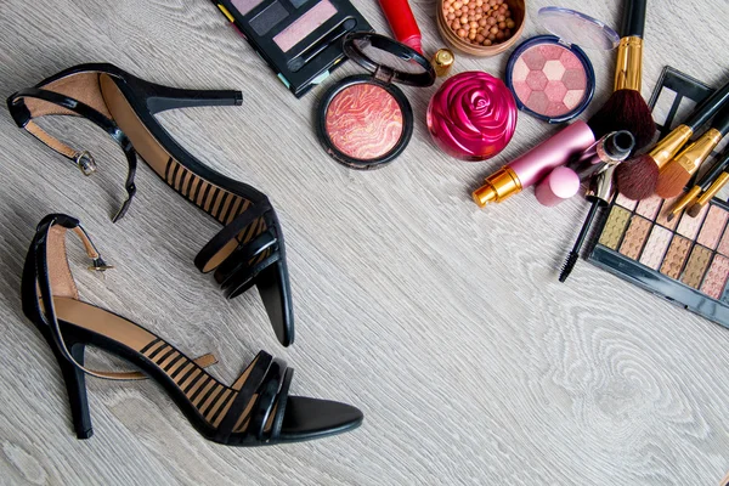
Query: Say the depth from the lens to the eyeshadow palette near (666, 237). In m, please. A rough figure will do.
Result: Approximately 0.62 m.
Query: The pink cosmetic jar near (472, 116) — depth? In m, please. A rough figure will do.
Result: Approximately 0.59 m.
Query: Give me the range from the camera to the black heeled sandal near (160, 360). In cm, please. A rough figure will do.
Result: Approximately 59 cm.
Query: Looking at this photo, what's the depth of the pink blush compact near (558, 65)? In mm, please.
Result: Approximately 630 mm.
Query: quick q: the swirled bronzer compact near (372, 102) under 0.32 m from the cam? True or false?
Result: False.
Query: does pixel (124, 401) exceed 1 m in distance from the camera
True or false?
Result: False.
